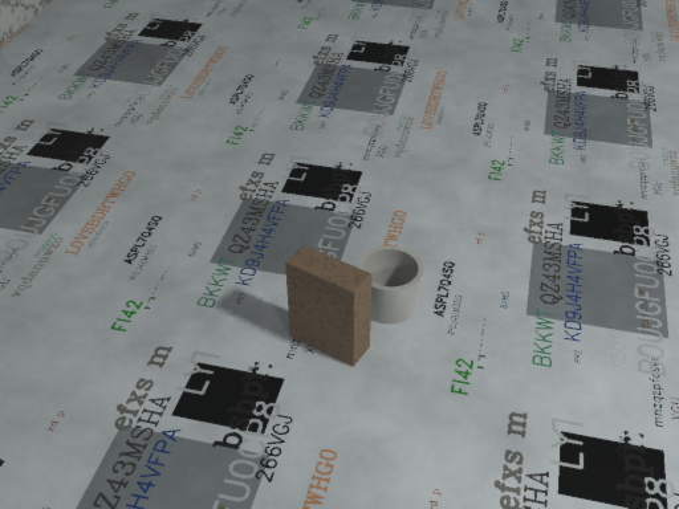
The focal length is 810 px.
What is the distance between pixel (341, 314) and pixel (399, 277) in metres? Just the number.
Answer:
0.103
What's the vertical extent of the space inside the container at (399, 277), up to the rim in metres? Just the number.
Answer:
0.039
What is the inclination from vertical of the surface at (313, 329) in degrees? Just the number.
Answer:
0
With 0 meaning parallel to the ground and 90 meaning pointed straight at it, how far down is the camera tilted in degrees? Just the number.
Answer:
42
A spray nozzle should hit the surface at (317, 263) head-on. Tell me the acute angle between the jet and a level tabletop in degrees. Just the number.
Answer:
90
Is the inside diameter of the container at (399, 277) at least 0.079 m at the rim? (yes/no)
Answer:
No.
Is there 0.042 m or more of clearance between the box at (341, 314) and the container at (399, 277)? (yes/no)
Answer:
No.
